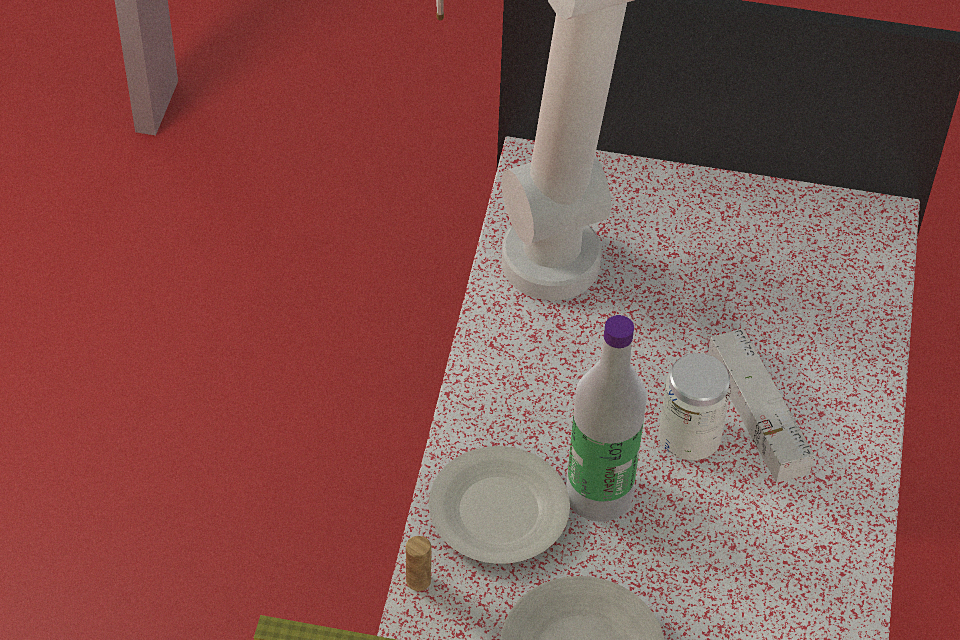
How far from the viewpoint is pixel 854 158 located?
2541 millimetres

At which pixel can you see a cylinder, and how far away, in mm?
(418, 563), 2143 mm

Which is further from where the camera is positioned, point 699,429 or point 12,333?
point 12,333

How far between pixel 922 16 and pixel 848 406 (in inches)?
70.04

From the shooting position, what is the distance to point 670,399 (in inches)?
88.26

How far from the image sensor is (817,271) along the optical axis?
249.3cm

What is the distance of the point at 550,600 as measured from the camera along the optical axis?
2.167 meters

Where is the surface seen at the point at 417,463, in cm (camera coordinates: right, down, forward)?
(-10.1, 23.2, 323.3)

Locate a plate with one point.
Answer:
[499, 504]

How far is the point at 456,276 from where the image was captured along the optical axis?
348.6 centimetres

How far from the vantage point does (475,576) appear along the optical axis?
7.221 ft

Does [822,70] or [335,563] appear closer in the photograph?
[822,70]

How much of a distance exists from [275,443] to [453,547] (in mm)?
1090

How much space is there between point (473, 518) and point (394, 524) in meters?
0.928

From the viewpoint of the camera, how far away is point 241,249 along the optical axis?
351.4 cm

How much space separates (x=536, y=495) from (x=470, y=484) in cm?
7.6

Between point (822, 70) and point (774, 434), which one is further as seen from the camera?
point (822, 70)

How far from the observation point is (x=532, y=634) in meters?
2.148

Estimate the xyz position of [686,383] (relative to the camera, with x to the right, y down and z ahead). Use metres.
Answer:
(0.230, 0.071, 2.228)
